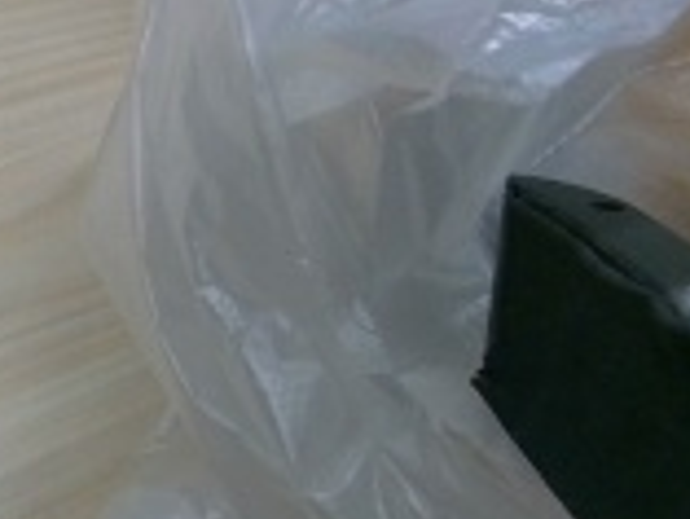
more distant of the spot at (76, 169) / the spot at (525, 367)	spot at (76, 169)
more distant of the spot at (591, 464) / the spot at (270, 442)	spot at (270, 442)
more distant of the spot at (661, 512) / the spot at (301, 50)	spot at (301, 50)
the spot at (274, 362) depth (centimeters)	11.9
